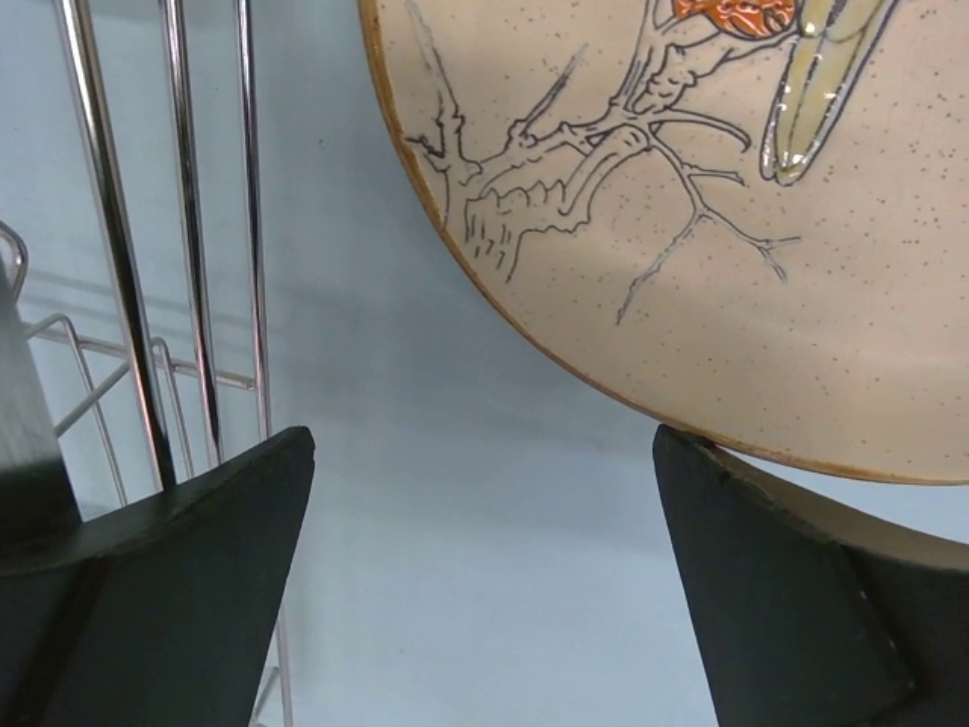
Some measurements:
Robot, is the plate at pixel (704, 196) under 100 mm from your finger tips?
yes
